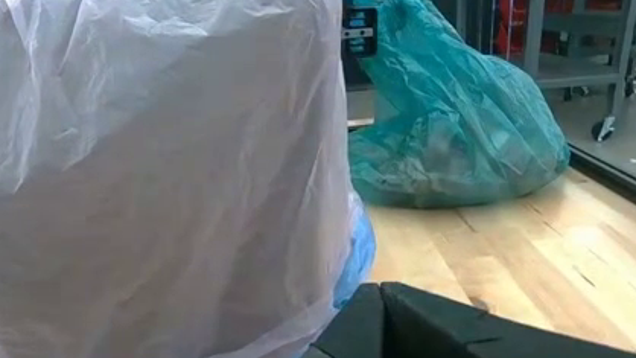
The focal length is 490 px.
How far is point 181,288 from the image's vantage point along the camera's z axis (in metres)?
0.193

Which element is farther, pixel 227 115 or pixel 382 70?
pixel 382 70

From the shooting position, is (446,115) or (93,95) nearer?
(93,95)

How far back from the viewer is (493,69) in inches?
20.44

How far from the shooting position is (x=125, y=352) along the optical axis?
0.197 metres

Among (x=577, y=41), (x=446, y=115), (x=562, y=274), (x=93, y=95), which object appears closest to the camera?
(x=93, y=95)

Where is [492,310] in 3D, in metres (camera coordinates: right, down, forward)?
(0.131, 0.099, 0.360)

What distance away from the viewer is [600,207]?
1.657 ft

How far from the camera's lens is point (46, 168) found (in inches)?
6.41

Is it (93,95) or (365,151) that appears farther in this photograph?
(365,151)

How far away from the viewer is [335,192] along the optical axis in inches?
8.45

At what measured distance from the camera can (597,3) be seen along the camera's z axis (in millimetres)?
3488

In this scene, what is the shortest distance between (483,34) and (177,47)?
4.031m

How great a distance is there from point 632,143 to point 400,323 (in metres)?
3.380

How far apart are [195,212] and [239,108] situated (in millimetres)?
42

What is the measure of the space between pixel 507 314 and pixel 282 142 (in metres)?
0.253

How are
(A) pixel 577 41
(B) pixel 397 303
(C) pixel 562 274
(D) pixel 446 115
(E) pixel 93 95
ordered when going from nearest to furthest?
(B) pixel 397 303 < (E) pixel 93 95 < (C) pixel 562 274 < (D) pixel 446 115 < (A) pixel 577 41

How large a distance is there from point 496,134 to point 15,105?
17.36 inches

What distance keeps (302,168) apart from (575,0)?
13.141 ft

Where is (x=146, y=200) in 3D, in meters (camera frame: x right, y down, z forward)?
(-0.060, 0.008, 0.175)

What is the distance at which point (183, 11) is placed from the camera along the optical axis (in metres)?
0.167

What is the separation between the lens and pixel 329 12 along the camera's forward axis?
0.593 ft

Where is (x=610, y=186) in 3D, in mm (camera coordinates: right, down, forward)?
(334, 9, 550)
